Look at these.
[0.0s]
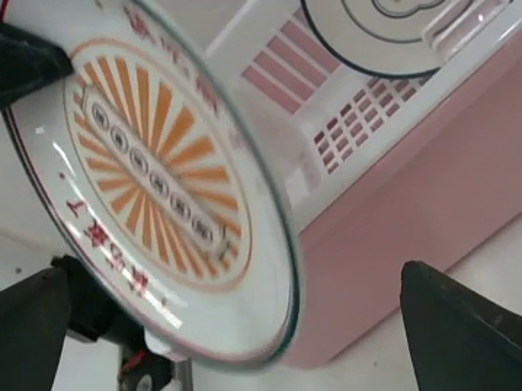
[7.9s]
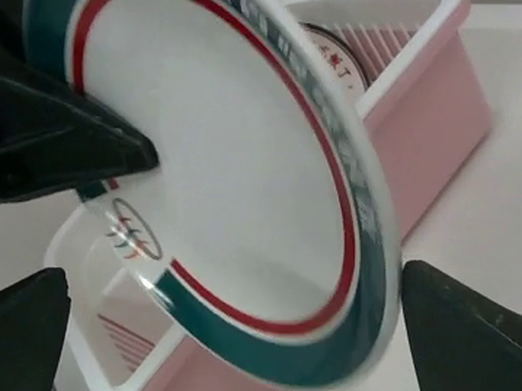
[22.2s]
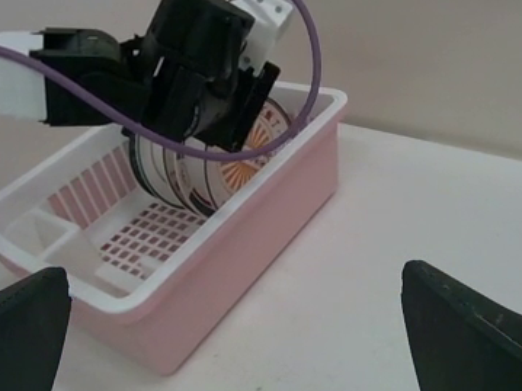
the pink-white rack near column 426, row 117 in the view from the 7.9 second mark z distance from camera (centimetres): 47.4
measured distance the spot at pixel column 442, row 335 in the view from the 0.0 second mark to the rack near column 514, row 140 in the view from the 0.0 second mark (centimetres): 25.0
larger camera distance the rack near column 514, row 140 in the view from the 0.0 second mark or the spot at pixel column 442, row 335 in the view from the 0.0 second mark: rack near column 514, row 140 in the view from the 0.0 second mark
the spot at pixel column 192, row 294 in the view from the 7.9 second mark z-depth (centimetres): 25.7
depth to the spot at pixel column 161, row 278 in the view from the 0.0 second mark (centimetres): 26.6
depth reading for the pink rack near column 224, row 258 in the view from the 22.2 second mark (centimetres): 62.5
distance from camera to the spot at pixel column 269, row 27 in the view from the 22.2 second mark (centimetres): 51.4
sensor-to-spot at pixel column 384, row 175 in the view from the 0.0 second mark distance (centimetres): 31.3
